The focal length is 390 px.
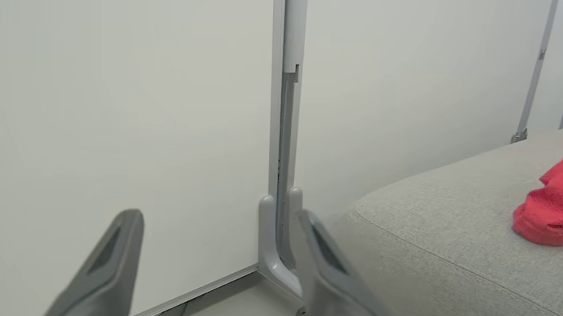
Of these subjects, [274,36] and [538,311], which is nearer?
[538,311]

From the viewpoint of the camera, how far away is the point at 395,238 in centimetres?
50.1

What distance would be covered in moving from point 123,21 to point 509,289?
572mm

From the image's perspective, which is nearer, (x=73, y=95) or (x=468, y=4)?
(x=73, y=95)

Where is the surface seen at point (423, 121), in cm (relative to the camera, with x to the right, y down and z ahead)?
(38.1, -9.4, 110.9)

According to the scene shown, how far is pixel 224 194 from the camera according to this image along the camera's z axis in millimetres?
742

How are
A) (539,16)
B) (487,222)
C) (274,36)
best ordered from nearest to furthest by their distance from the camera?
(487,222)
(274,36)
(539,16)

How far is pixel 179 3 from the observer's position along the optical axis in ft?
1.919

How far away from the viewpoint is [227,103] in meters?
0.691

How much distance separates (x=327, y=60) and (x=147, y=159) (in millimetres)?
423

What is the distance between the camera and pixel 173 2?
0.579 meters

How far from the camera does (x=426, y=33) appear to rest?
99.9cm

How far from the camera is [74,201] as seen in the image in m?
0.550

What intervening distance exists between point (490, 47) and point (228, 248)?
37.69 inches

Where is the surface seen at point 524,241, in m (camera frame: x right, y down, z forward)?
(0.265, 0.093, 0.444)

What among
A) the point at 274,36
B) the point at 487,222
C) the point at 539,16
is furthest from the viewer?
the point at 539,16

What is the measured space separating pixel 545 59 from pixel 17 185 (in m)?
1.489

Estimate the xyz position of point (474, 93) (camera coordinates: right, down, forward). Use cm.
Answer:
(56.5, -18.6, 122.8)

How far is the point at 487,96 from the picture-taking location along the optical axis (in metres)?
1.281

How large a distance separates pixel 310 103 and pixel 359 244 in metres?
0.374

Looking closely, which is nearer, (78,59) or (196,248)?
(78,59)

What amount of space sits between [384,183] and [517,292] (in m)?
0.697

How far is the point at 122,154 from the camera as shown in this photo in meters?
0.584
